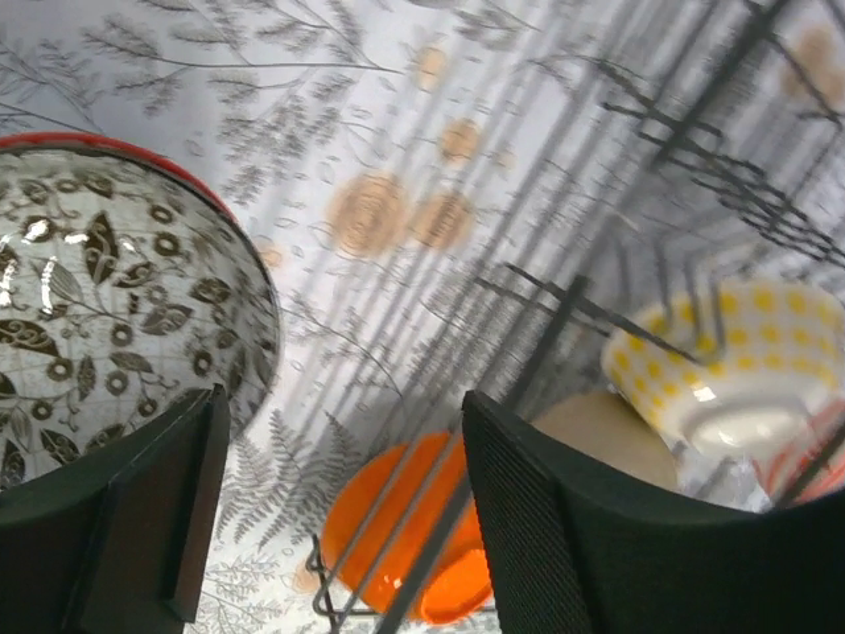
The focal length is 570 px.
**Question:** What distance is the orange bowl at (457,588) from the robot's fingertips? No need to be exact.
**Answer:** 194 mm

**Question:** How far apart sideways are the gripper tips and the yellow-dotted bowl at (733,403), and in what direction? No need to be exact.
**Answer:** right: 192 mm

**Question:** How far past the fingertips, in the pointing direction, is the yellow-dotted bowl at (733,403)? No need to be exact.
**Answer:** 67 mm

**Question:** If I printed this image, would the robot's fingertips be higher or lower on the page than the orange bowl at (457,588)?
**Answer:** higher

